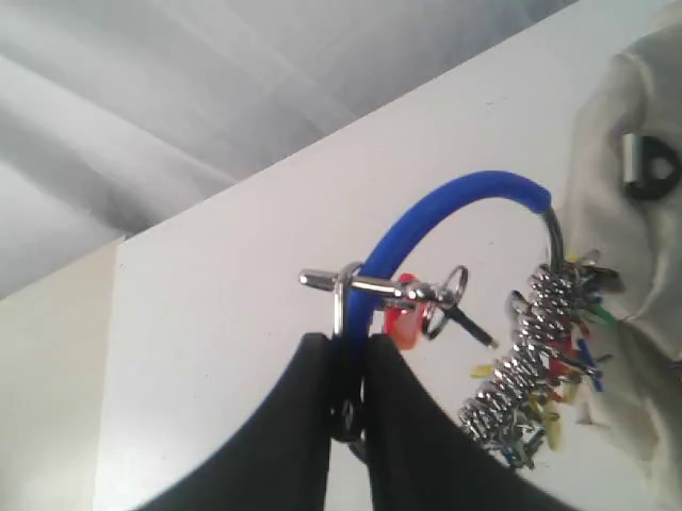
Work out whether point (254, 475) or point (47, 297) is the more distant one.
Point (47, 297)
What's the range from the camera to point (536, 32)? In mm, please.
Approximately 615 millimetres
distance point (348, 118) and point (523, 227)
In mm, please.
Approximately 356 millimetres
